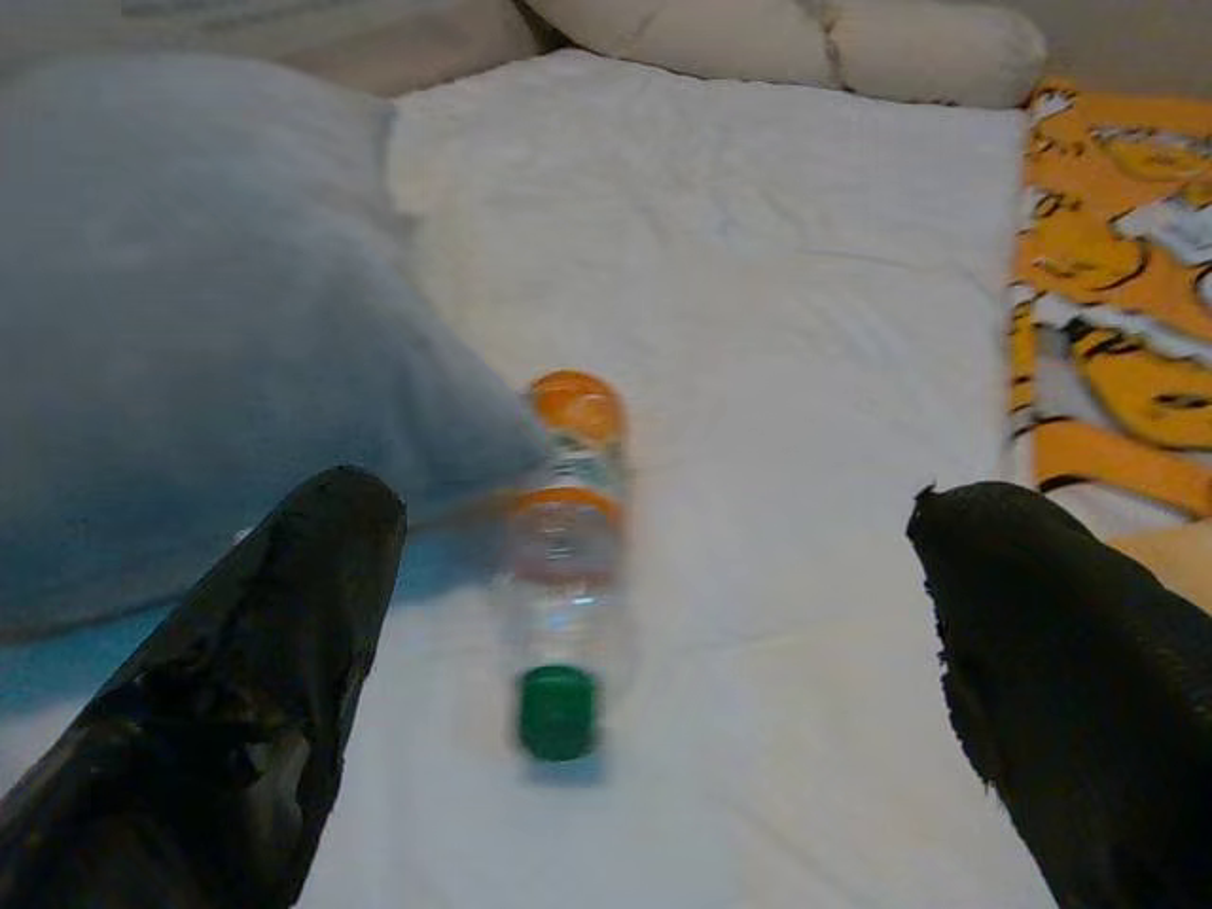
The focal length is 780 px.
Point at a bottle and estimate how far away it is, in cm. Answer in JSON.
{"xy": [561, 576], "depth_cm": 31.6}
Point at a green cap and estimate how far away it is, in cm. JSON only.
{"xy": [557, 695], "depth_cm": 26.3}
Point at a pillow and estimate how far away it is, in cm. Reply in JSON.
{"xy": [220, 336], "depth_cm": 27.2}
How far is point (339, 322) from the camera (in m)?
0.28
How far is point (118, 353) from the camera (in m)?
0.27
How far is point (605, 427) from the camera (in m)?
0.36
